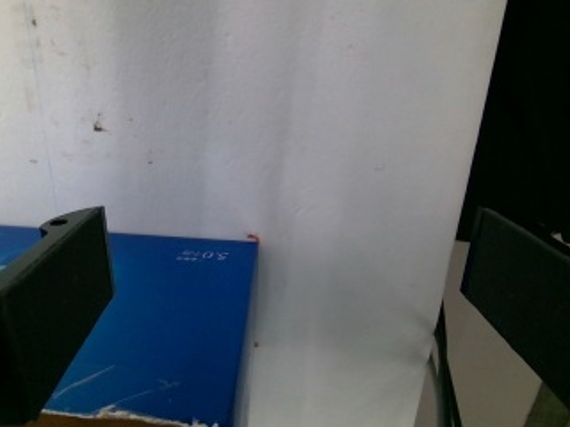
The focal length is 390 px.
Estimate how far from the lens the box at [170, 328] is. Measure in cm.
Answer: About 18 centimetres
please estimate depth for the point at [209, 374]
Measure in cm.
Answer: About 16 centimetres
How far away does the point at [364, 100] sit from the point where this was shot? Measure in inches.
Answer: About 10 inches
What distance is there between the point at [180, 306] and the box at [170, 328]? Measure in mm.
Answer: About 18 millimetres
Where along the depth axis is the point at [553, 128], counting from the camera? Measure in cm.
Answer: About 34 centimetres
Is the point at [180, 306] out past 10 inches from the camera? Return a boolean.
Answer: False
